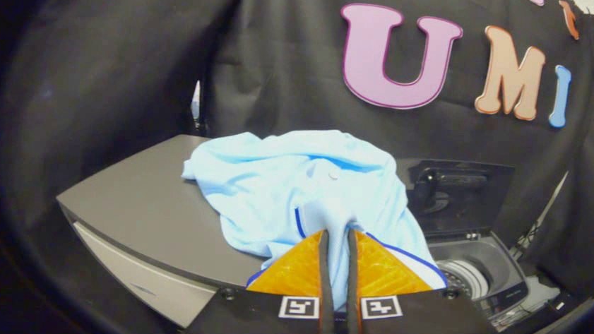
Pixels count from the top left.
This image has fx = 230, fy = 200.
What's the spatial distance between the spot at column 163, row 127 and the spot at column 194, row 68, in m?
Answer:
0.156 meters
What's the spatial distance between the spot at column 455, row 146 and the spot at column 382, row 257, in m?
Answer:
0.575 meters
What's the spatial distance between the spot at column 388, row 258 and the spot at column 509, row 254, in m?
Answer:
0.532 meters
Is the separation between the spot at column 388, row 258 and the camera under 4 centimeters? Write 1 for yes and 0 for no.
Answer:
0
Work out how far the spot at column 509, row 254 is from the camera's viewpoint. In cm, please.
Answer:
33.2 centimeters
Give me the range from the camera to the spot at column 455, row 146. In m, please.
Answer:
0.516 meters
